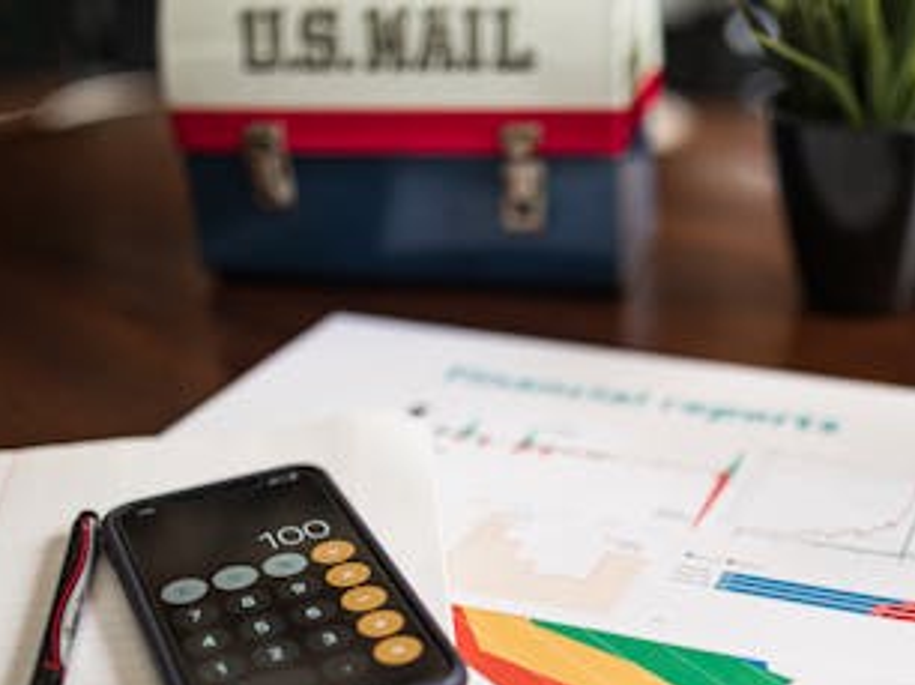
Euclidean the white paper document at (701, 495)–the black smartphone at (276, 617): 0.165 m
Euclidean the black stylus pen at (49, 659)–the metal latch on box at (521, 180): 0.325 m
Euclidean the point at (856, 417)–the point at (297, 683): 0.263 m
